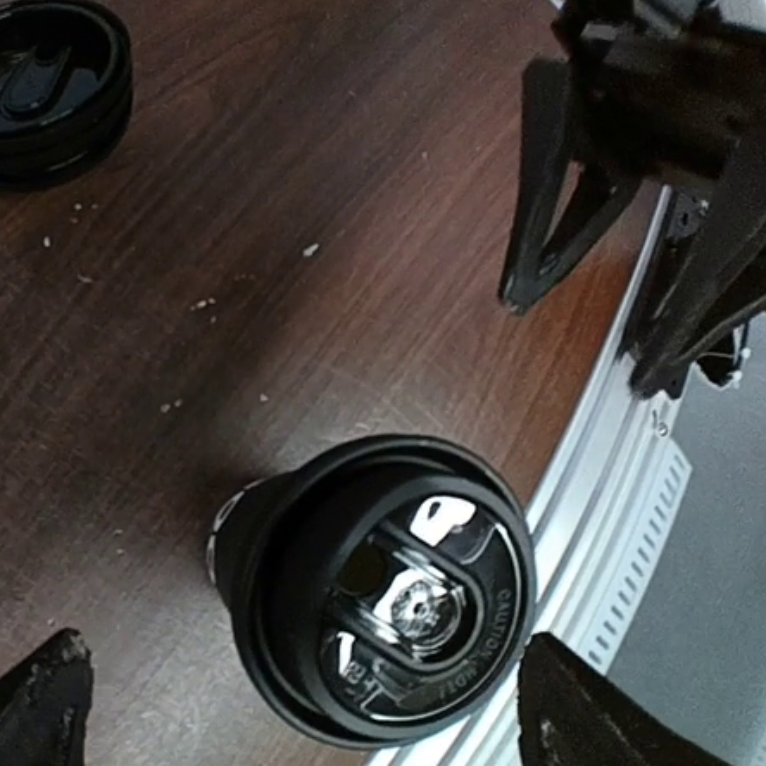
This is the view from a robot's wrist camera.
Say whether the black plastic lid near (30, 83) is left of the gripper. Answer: Yes
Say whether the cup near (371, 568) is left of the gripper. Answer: No
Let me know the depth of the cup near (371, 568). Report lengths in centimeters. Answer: 13.0
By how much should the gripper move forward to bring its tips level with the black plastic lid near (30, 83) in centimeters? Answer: 17.8
